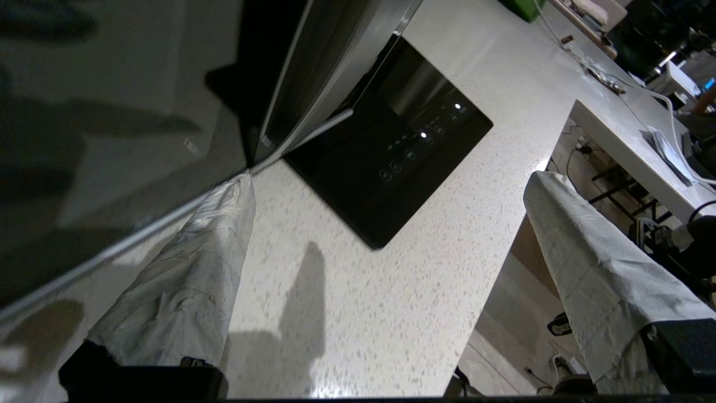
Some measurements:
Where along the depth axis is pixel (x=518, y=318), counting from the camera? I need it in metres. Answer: 1.366 metres
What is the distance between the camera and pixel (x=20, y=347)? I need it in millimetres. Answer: 163 millimetres
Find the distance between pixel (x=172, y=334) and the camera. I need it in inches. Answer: 2.9 inches
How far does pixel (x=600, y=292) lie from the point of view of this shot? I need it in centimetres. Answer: 8.4 centimetres
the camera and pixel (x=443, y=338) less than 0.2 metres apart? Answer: no
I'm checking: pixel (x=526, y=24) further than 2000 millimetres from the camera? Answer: no
